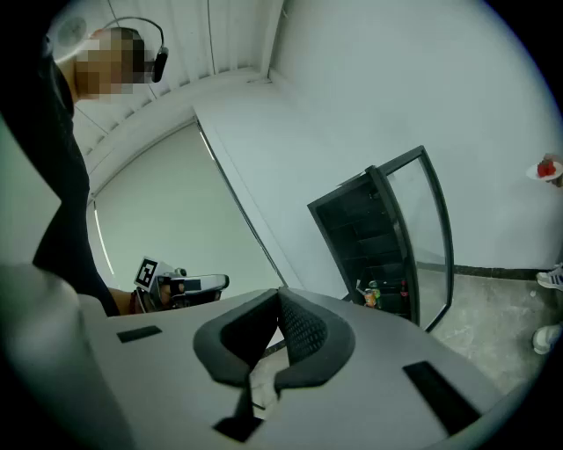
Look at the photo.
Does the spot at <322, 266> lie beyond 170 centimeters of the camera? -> no
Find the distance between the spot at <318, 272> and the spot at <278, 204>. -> 68.5 centimeters
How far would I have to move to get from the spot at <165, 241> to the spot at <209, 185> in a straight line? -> 65.7 centimeters
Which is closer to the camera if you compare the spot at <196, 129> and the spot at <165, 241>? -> the spot at <165, 241>
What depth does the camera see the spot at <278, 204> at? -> 108.3 centimeters
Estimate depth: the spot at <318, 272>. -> 110.9 centimeters
